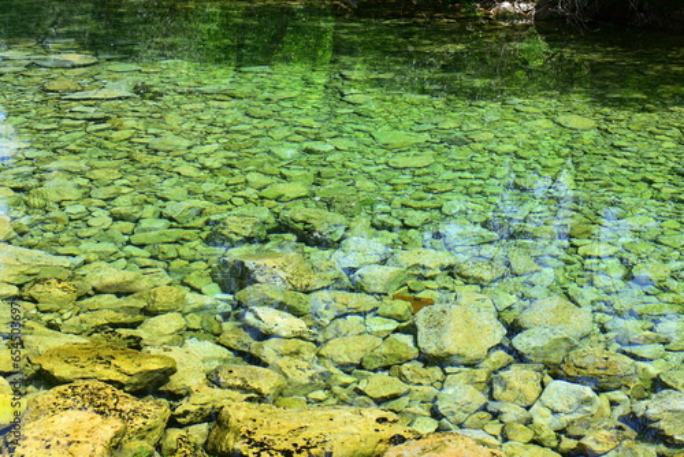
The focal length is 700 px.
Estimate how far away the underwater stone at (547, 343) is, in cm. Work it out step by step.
Edges: (511, 339), (571, 350)
Physical span ≈ 27.1 cm
Span in the image = √((571 − 511)² + (350 − 339)²) = 61 px
Distance = focal length × physical span / span in the image = 700 × 27.1 / 61 = 311.0 cm
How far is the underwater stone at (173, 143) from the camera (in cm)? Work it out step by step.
Edges: (148, 145), (192, 142)
Physical span ≈ 33.1 cm
Span in the image = √((192 − 148)² + (145 − 142)²) = 44 px
Distance = focal length × physical span / span in the image = 700 × 33.1 / 44 = 526.6 cm
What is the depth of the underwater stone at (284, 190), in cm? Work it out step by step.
Edges: (259, 194), (310, 189)
Physical span ≈ 33.6 cm
Span in the image = √((310 − 259)² + (194 − 189)²) = 51 px
Distance = focal length × physical span / span in the image = 700 × 33.6 / 51 = 461.2 cm
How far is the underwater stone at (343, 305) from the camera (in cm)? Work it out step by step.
Edges: (309, 316), (373, 295)
Physical span ≈ 32.5 cm
Span in the image = √((373 − 309)² + (316 − 295)²) = 67 px
Distance = focal length × physical span / span in the image = 700 × 32.5 / 67 = 339.6 cm
